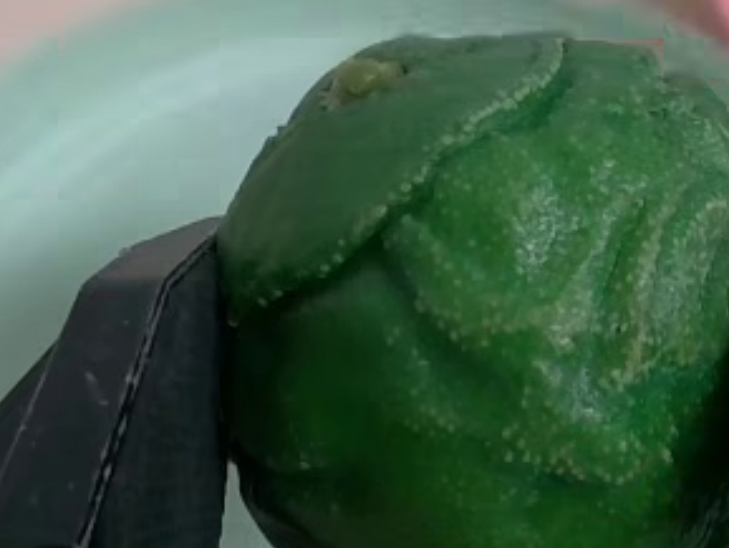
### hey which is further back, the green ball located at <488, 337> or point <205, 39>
It's point <205, 39>.

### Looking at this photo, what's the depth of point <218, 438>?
About 9.1 centimetres.

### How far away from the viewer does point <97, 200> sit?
19.8 centimetres.

